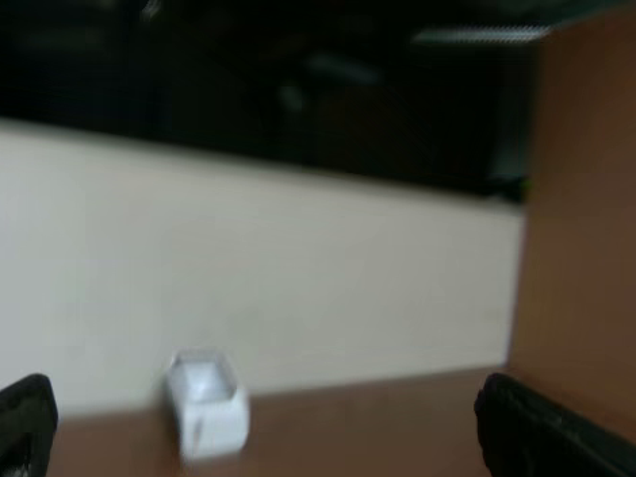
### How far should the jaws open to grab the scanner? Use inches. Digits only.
3.8

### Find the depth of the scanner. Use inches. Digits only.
21.2

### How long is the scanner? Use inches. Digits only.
5.6

